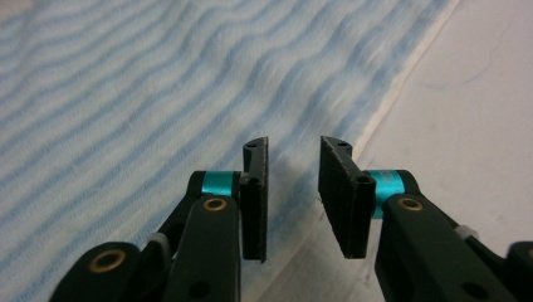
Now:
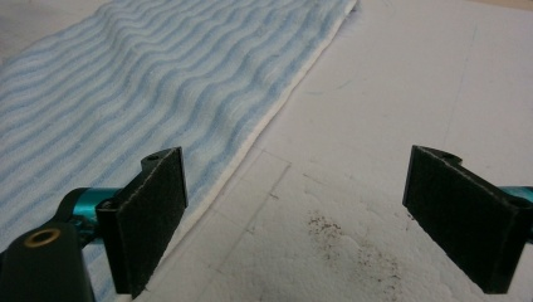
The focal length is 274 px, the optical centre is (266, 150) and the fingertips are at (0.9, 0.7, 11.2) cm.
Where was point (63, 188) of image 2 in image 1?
[109, 184]
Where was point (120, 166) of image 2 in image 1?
[181, 163]
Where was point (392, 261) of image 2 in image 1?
out of view
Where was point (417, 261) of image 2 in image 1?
out of view
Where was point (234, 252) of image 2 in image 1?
out of view
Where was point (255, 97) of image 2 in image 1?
[358, 84]
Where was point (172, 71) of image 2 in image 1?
[247, 36]
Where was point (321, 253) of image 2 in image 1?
out of view
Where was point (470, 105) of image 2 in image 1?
out of view
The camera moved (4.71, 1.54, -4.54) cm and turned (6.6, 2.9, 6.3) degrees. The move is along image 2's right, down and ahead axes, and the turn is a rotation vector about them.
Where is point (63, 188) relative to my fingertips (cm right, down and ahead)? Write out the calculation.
In image 1: (109, 184)
Lens distortion: small
With the camera's turn undone = (109, 184) rotated by (-6.6, -2.9, -6.3) degrees = (92, 237)
Shift in y = 237 − 188 = 49 px
Pixels from centre = 237 − 150 = 87 px
Depth = (focal length × move down − pixels from centre × move ahead) / shift = (274 × 1.54 − 87 × (-4.54)) / 49 = (421.96 − (-394.98)) / 49 = 816.94 / 49 = 16.7 cm
Right of the camera = (x − centre x) × depth / focal length = (63 − 266) × 16.7 / 274 = -12.4 cm
Down from the camera = (y − centre y) × depth / focal length = (188 − 150) × 16.7 / 274 = 2.3 cm
Offset = (right, down, depth) − fingertips = (-12.4, 2.3, 16.7) − (0.9, 0.7, 11.2) = (-13.3, 1.6, 5.5) cm
Is that point where the fingertips would close? no
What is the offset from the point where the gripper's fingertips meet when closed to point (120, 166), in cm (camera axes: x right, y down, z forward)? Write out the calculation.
In image 1: (181, 163)
Lens distortion: small
With the camera's turn undone = (181, 163) rotated by (-6.6, -2.9, -6.3) degrees = (168, 206)
Shift in x = 168 − 120 = 48 px
Pixels from centre = 168 − 266 = -98 px
Depth = (focal length × move right − pixels from centre × move ahead) / shift = (274 × 4.71 − (-98) × (-4.54)) / 48 = (1290.54 − 444.92) / 48 = 845.62 / 48 = 17.6 cm
Right of the camera = (x − centre x) × depth / focal length = (120 − 266) × 17.6 / 274 = -9.4 cm
Down from the camera = (y − centre y) × depth / focal length = (166 − 150) × 17.6 / 274 = 1.0 cm
Offset = (right, down, depth) − fingertips = (-9.4, 1.0, 17.6) − (0.9, 0.7, 11.2) = (-10.3, 0.3, 6.4) cm
Is that point where the fingertips would close? no
